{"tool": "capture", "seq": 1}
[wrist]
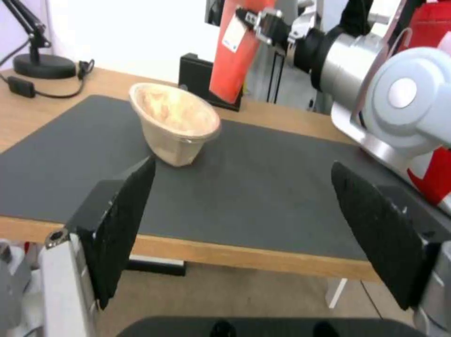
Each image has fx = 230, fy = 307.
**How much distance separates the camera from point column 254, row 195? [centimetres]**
around 38.6 cm

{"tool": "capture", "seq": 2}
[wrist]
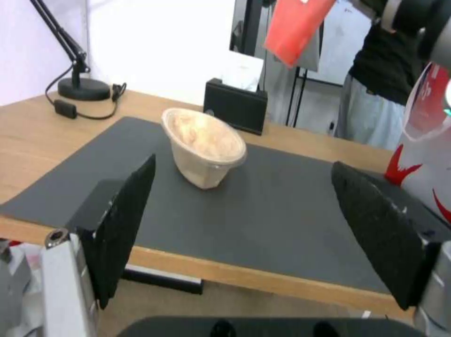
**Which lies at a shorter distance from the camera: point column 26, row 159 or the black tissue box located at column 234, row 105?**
point column 26, row 159

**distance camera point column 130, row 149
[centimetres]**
around 47.2 cm

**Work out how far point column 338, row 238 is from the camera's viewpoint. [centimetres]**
around 38.7 cm

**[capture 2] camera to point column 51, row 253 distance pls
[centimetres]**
around 6.9 cm

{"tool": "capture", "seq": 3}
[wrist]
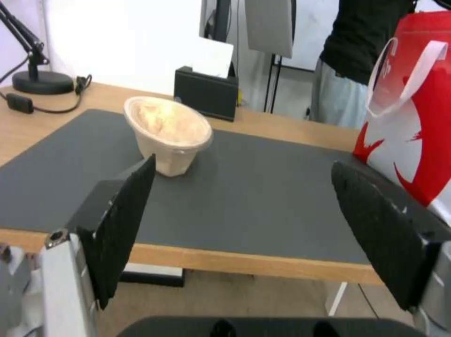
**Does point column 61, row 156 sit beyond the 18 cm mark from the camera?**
yes

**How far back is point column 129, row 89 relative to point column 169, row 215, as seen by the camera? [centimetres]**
around 48.0 cm

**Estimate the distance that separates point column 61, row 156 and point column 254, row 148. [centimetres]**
around 41.0 cm

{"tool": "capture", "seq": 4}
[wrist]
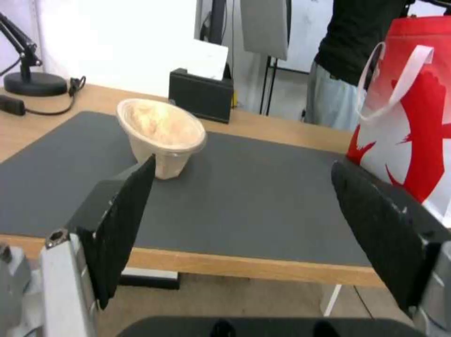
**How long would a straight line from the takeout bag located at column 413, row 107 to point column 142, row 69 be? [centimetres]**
around 82.0 cm

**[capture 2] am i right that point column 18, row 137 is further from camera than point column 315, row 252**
yes

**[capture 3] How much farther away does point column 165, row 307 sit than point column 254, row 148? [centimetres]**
around 53.4 cm

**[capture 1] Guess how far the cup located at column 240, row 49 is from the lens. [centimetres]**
around 43.9 cm

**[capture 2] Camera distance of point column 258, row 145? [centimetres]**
around 66.2 cm

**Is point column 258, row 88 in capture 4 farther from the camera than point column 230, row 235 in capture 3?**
yes

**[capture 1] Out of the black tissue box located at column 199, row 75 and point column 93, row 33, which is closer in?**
the black tissue box located at column 199, row 75

